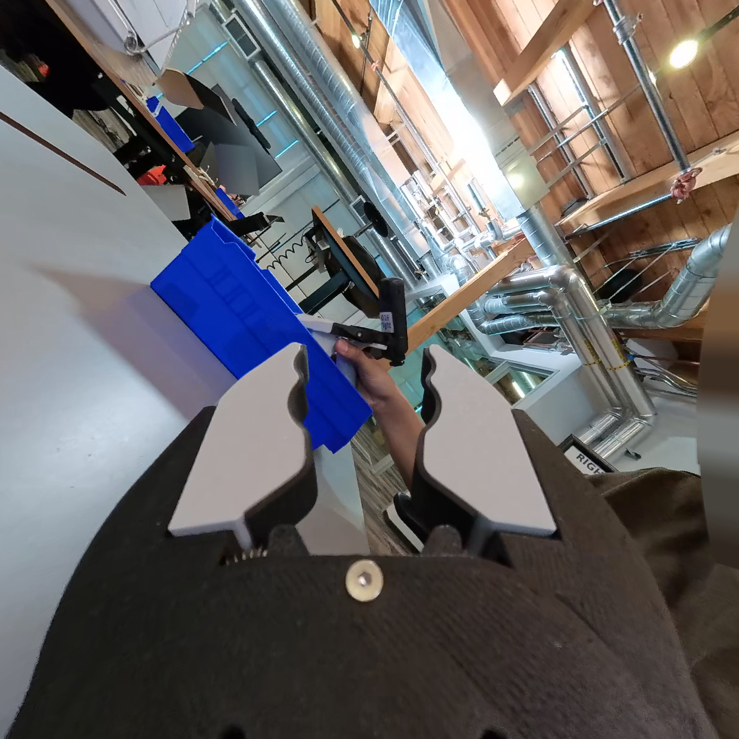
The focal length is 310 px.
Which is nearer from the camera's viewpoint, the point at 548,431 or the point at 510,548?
the point at 510,548

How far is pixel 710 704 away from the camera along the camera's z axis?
0.207 m

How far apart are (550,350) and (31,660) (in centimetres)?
435.2

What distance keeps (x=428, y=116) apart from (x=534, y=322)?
9.419 ft

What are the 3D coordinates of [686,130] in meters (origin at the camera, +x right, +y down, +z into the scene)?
(2.085, -1.572, 2.037)

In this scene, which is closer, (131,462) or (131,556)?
(131,556)

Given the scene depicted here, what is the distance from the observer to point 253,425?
85 millimetres

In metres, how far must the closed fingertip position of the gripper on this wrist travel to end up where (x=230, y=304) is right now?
0.258

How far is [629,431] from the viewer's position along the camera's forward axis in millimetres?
2731

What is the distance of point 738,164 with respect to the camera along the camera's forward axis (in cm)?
165.0

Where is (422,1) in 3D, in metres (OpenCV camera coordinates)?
(0.360, -2.502, 2.109)

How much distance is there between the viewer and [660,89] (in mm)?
2013

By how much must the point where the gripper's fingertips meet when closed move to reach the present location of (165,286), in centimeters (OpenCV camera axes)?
(-21.9, -8.0, 19.1)

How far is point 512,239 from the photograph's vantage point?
11.196ft

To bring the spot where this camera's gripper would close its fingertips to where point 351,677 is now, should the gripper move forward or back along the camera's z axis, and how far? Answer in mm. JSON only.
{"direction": "back", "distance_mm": 104}

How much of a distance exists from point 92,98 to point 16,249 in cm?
294.0

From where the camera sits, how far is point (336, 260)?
6.239 ft

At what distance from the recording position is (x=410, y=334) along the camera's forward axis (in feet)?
10.115

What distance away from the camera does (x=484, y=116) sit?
7.656ft

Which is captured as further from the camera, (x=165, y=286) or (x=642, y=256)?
(x=642, y=256)

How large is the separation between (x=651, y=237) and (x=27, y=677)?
150.70 inches

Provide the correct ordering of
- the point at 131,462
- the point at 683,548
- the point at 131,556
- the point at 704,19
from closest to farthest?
the point at 131,556, the point at 131,462, the point at 683,548, the point at 704,19

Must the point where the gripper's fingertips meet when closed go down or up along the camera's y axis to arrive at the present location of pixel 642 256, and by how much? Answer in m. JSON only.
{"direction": "up", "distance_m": 0.999}

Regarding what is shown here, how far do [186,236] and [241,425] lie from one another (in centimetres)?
388.3

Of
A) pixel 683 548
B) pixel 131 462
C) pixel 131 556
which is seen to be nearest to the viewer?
pixel 131 556

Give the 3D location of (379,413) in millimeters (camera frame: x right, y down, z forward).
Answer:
(15, 65, 464)

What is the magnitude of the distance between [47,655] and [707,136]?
331.1 cm
